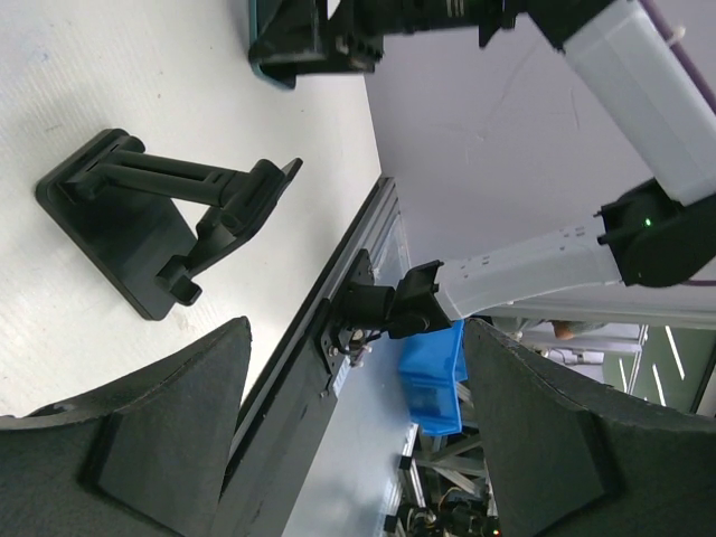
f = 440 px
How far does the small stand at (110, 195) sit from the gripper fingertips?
~19.3 cm
